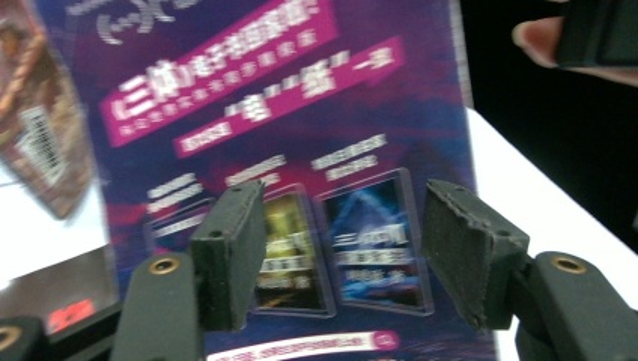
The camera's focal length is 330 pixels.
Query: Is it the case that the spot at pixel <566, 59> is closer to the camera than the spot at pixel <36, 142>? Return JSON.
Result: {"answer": true}
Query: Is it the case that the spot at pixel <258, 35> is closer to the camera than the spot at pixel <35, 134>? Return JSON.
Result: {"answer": true}
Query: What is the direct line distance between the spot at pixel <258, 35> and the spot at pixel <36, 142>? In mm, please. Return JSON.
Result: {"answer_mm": 151}
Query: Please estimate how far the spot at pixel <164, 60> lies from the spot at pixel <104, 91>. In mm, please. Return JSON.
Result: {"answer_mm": 42}
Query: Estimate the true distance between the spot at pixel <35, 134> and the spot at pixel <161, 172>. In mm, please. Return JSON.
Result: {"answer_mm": 86}
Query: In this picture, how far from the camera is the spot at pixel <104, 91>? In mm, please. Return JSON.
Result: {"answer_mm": 171}
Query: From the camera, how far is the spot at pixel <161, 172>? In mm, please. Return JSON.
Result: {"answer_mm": 173}
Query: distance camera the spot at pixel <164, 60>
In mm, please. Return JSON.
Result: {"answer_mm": 159}
